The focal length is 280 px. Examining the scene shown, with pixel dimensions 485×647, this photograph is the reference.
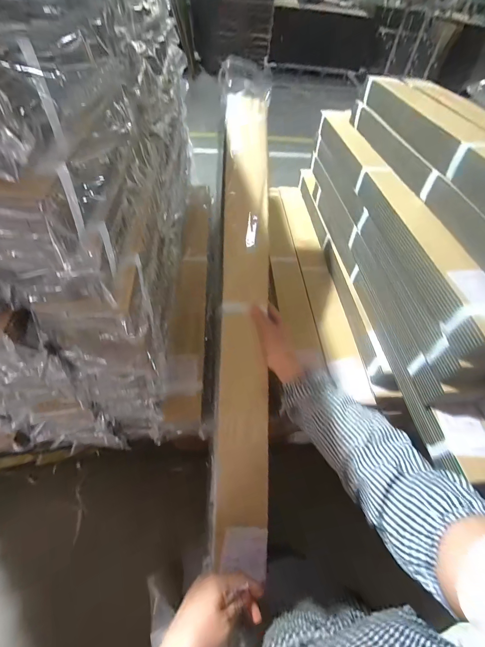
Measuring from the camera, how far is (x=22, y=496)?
123.1cm

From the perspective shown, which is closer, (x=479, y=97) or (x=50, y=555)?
(x=479, y=97)

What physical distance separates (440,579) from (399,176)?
0.757 metres

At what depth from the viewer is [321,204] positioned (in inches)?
39.91

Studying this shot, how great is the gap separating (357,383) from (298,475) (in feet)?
1.243

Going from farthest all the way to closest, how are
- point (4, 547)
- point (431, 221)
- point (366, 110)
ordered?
point (4, 547) → point (366, 110) → point (431, 221)

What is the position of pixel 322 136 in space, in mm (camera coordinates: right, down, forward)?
(277, -651, 988)

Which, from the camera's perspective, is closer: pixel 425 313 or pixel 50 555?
pixel 425 313

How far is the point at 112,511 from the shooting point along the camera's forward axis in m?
1.326

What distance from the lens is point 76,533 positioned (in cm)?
126.0

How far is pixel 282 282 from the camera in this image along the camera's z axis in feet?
2.966

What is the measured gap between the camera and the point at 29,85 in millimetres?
210

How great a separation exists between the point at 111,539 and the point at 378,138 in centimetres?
186.9

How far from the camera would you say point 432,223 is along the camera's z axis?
1.889 ft

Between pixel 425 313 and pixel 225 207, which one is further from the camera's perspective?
pixel 225 207

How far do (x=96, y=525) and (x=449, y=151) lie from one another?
1.811 metres

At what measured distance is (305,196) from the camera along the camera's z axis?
1.191 meters

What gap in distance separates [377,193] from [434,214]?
131 mm

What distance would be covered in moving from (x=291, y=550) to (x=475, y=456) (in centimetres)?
57.9

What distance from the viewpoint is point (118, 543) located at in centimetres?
131.4

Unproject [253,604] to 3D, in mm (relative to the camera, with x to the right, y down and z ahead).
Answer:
(16, 389, 393)

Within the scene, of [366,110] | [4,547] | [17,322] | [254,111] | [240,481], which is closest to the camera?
[17,322]

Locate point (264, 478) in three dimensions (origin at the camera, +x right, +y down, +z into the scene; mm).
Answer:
(38, 273, 500)
